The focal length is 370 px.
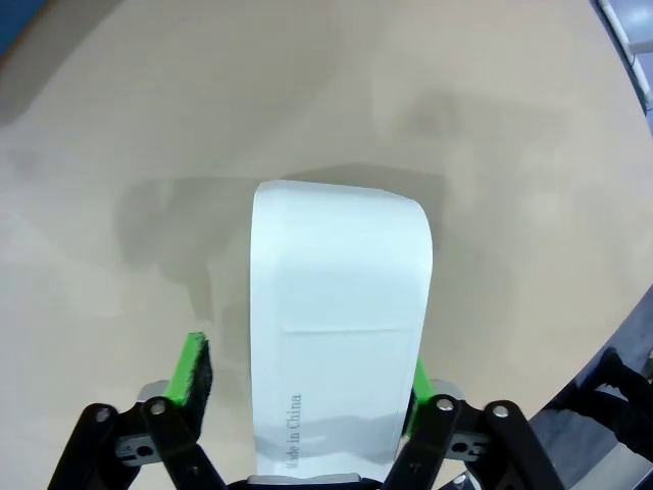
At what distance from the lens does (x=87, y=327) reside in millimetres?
203

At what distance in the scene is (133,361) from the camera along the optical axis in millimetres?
203

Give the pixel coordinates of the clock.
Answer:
(337, 307)
